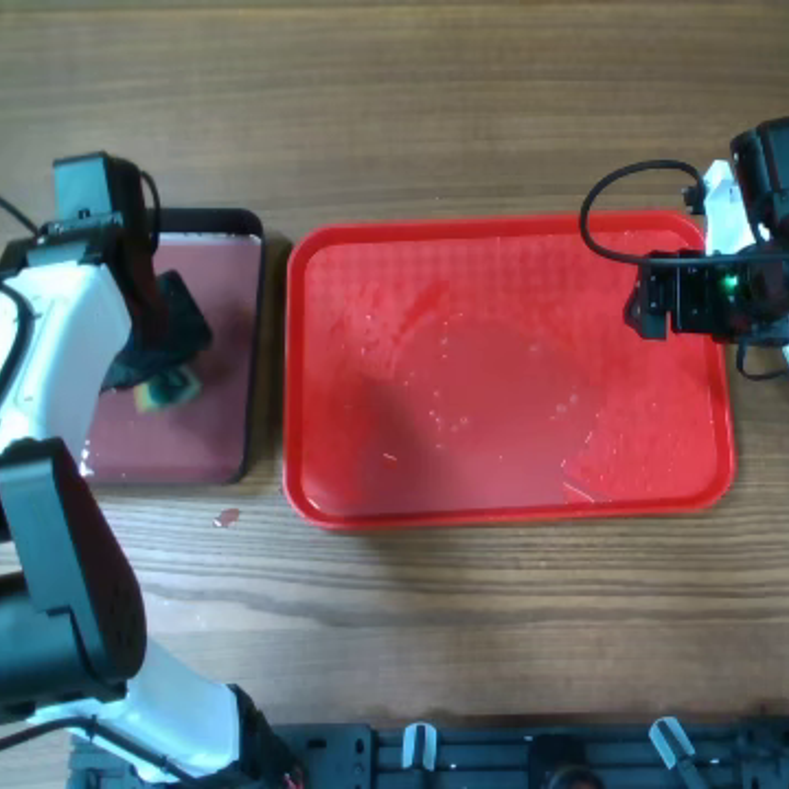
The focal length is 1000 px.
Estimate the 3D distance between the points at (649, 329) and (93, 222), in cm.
40.5
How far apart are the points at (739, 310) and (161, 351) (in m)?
0.45
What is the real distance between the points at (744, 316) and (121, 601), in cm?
46.4
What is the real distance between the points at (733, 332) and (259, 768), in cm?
47.0
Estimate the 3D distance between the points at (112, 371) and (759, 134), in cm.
51.8
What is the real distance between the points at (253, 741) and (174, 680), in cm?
12.0
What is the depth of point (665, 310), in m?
0.77
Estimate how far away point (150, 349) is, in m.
0.76
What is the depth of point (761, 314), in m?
0.72
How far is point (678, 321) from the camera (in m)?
0.75
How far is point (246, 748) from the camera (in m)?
0.69
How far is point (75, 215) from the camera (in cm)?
68.2
